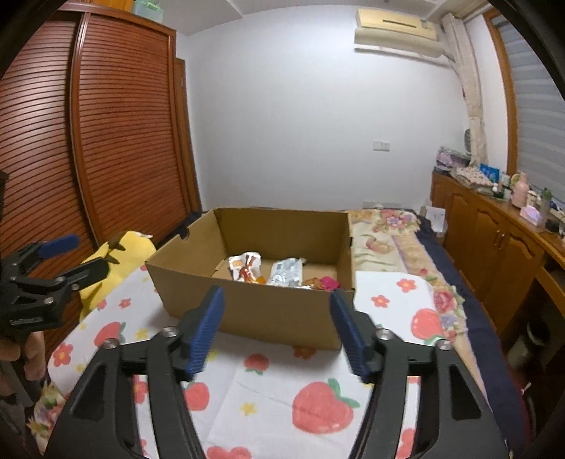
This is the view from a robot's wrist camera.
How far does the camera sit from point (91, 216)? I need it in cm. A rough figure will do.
63 cm
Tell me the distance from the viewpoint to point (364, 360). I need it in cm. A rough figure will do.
6 cm
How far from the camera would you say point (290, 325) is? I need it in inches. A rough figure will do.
10 in
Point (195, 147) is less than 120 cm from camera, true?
no
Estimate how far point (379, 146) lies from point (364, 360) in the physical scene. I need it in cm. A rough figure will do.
213 cm
